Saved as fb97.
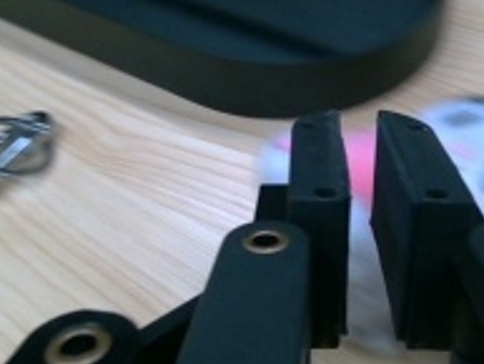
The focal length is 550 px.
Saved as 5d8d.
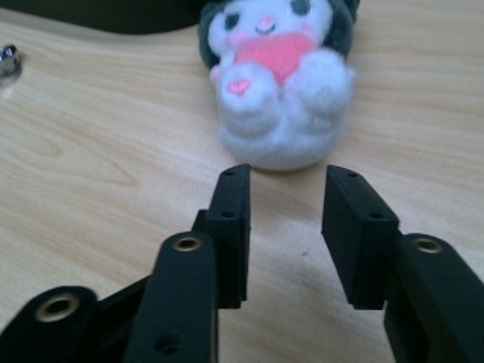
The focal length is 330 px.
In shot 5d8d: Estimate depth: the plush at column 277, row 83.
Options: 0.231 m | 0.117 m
0.117 m
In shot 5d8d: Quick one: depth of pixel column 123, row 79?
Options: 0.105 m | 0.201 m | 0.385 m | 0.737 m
0.201 m
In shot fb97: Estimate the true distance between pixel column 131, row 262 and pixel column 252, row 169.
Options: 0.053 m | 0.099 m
0.053 m
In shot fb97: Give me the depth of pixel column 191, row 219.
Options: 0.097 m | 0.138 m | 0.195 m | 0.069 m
0.195 m
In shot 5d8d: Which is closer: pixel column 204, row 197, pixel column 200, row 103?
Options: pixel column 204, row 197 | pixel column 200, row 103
pixel column 204, row 197
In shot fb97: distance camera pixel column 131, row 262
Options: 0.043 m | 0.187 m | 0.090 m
0.187 m
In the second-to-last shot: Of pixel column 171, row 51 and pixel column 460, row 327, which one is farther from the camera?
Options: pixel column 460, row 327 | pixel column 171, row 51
pixel column 171, row 51
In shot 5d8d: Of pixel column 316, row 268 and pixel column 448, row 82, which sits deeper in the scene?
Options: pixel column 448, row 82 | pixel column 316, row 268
pixel column 448, row 82
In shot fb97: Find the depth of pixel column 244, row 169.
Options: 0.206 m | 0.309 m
0.206 m
